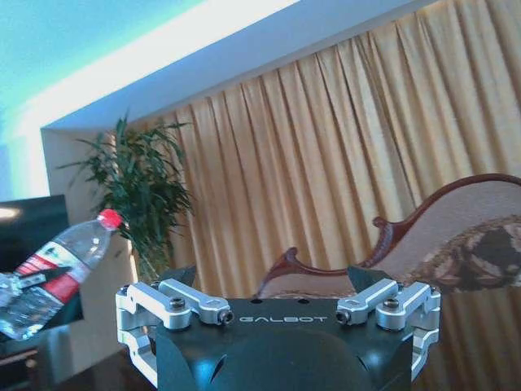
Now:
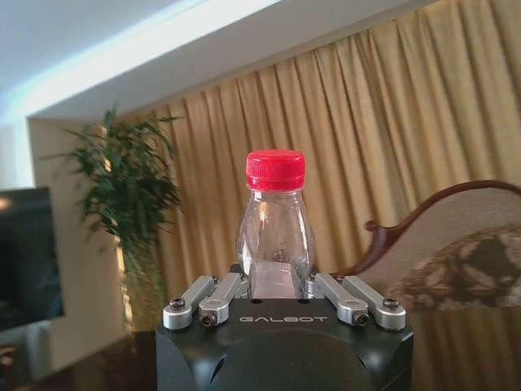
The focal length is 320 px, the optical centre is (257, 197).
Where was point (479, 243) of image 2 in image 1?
[485, 234]
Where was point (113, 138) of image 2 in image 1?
[125, 146]
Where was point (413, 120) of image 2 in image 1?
[415, 117]
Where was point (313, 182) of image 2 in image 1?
[320, 183]
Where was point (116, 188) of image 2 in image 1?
[128, 194]
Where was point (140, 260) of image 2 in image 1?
[154, 262]
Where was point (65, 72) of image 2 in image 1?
[77, 83]
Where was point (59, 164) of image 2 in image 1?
[73, 172]
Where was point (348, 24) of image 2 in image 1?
[349, 26]
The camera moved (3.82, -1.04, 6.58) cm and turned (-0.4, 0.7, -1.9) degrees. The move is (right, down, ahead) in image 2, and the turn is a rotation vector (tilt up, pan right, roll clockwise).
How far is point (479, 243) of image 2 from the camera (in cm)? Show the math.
Same point in image 1: (485, 234)
Lens distortion: small
Corrected for the turn = (485, 234) rotated by (0.4, -0.7, 1.9) degrees = (478, 239)
Disparity in y = 239 − 243 = -4 px, too small to triangulate
Estimated depth ≈ 138.2 cm
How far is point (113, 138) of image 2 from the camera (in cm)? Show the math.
Same point in image 1: (125, 146)
Lens distortion: small
Corrected for the turn = (125, 146) rotated by (0.4, -0.7, 1.9) degrees = (122, 139)
Disparity in x = 122 − 113 = 9 px, too small to triangulate
Estimated depth ≈ 240.1 cm
